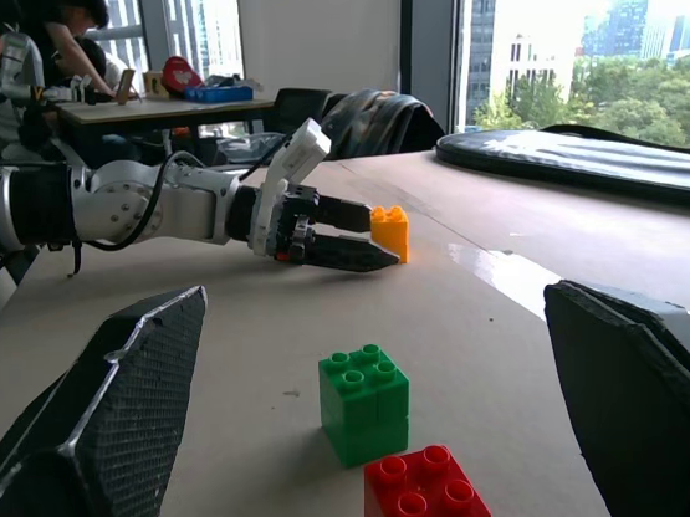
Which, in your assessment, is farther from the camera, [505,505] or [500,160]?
[500,160]

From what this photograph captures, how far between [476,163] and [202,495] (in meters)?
0.58

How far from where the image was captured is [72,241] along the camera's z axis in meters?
0.37

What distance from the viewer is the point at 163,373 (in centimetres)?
7.9

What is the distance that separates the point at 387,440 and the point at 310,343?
9.8 centimetres

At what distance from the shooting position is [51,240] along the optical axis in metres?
0.36

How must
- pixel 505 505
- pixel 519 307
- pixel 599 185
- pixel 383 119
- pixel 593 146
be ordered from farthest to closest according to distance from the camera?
pixel 383 119 → pixel 593 146 → pixel 599 185 → pixel 519 307 → pixel 505 505

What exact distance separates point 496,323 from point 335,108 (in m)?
0.85

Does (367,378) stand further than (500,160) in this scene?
No

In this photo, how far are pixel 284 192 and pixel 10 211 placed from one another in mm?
195

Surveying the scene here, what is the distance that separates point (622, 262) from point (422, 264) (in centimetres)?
15.2

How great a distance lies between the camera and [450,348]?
0.29m

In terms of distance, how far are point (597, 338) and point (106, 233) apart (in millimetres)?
368

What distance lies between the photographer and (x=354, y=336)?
1.001ft

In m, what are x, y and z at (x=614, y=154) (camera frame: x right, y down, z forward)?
(0.344, -0.133, 0.627)

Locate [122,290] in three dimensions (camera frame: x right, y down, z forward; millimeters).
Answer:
(-168, 24, 367)

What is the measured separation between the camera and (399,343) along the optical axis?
296mm

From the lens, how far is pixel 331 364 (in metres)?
0.22

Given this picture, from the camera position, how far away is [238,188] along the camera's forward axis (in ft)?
1.29

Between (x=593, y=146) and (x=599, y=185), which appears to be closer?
(x=599, y=185)

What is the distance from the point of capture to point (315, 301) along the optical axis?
349 millimetres

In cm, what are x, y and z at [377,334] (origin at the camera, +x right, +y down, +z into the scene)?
(1.9, 4.7, 30.6)

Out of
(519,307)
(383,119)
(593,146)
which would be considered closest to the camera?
(519,307)
